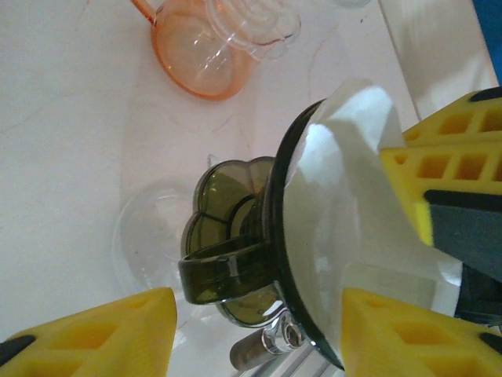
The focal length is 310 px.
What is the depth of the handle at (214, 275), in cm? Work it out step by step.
Actual size ≈ 2.9 cm
Opposite edges: (183, 286), (269, 256)
Apparent size = √((269 - 183)² + (286 - 256)²) = 91 px
Distance from the camera = focal length × actual size / apparent size = 310 × 2.9 / 91 = 9.9 cm
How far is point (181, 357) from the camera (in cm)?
25.0
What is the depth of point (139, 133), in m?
0.261
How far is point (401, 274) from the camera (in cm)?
12.9
